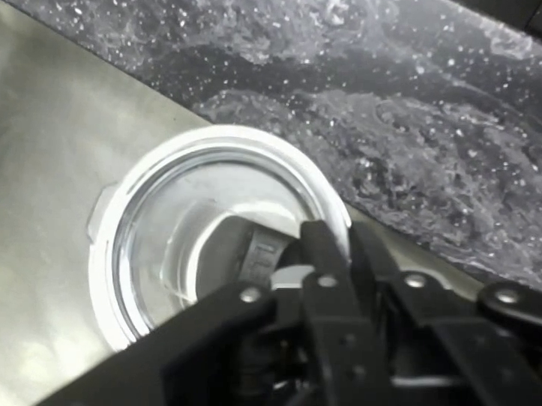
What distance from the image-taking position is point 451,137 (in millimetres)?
204

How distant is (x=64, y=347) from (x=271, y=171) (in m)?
0.320

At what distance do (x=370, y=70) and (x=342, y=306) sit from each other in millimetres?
118

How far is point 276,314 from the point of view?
0.401 ft

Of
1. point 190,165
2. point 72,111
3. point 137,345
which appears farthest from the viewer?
point 72,111

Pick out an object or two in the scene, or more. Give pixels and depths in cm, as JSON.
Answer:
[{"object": "lid", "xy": [210, 190], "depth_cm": 19.2}]

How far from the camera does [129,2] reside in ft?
0.742

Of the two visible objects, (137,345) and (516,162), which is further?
(516,162)

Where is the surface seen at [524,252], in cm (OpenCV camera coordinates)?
(9.1, 1.8, 20.4)

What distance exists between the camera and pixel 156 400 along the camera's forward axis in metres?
0.089

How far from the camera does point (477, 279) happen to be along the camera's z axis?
8.24 inches

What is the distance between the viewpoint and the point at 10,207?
1.375 ft

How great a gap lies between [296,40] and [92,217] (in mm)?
247

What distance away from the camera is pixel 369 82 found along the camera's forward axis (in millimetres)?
208

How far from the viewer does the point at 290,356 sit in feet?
0.412

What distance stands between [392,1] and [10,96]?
0.313 m

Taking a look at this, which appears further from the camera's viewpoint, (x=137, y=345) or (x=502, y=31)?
(x=502, y=31)

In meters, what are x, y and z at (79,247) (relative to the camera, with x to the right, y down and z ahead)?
(-0.146, 0.034, 0.411)
